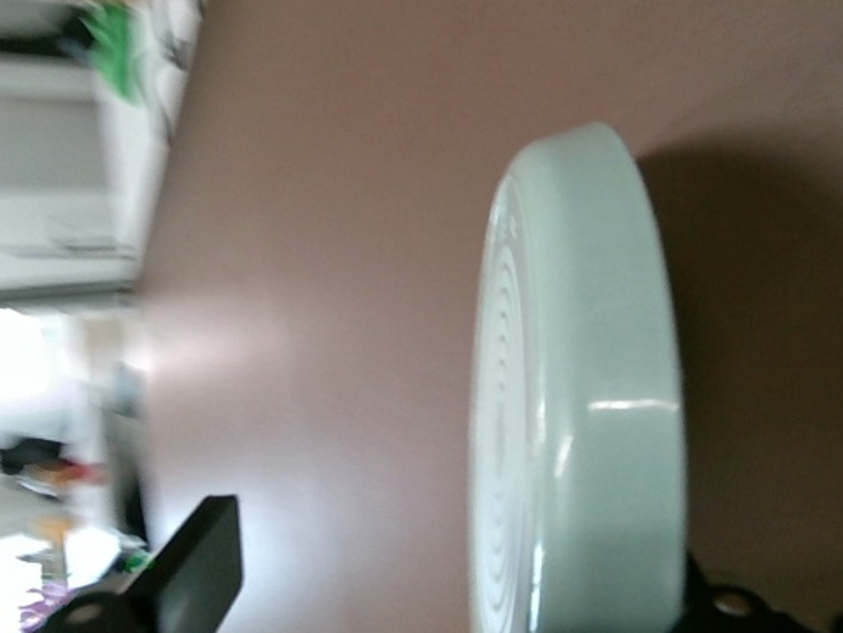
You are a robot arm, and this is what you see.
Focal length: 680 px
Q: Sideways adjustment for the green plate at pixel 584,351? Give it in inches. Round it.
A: The left/right gap between the gripper fingers and the green plate at pixel 584,351 measures 1 inch to the right.
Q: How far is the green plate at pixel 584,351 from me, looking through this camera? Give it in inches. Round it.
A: Measured from the camera, the green plate at pixel 584,351 is 4 inches away.
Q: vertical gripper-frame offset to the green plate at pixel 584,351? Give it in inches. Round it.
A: The up/down offset of the green plate at pixel 584,351 from the tool axis, in the gripper's frame, is 2 inches up.
